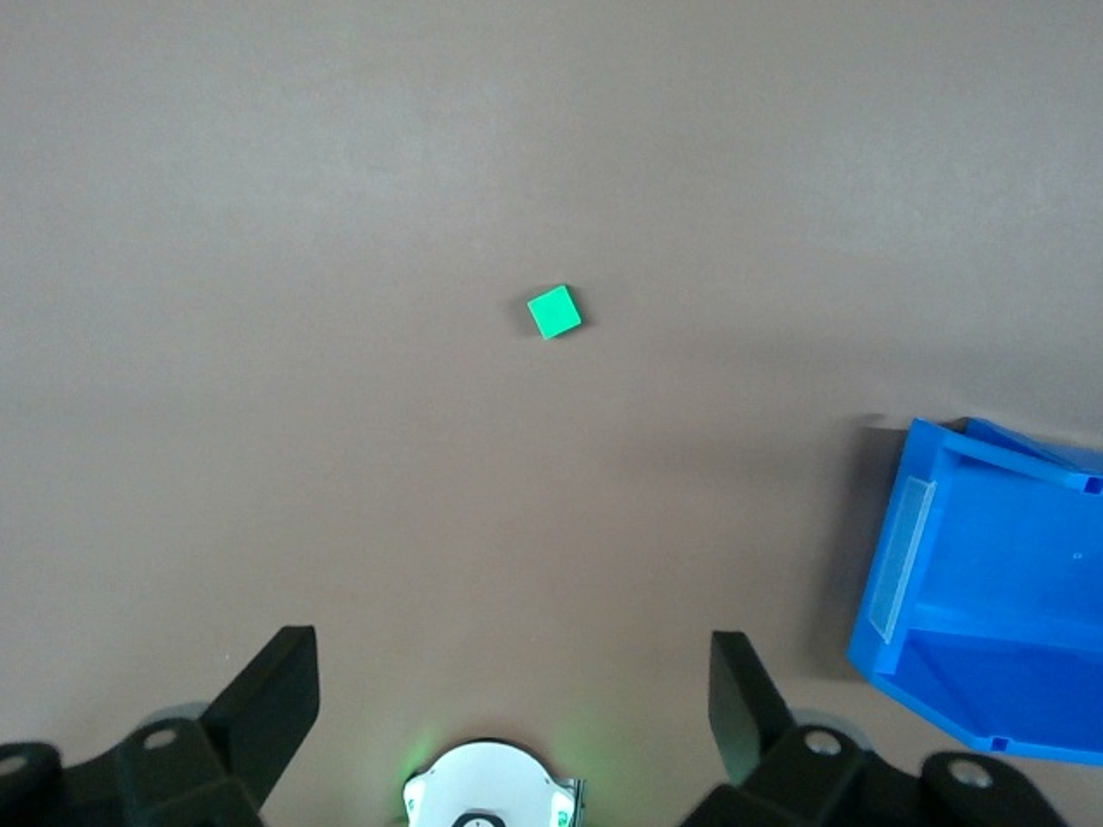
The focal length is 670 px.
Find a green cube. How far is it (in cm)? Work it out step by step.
Pixel: (555, 312)
Endpoints: (546, 291), (564, 332)
Size in the image = √((564 - 546)² + (332 - 291)²) = 45 px
Actual size ≈ 3.7 cm
Depth = focal length · actual size / size in the image = 670 · 3.7 / 45 = 55.1 cm
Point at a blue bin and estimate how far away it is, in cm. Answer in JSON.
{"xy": [990, 596], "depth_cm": 62.9}
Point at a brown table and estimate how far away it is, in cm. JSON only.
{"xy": [259, 209], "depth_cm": 58.0}
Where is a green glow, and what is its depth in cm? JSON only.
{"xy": [419, 752], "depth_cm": 71.4}
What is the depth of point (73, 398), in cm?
63.4
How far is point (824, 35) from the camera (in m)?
0.524
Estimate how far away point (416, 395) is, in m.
0.615
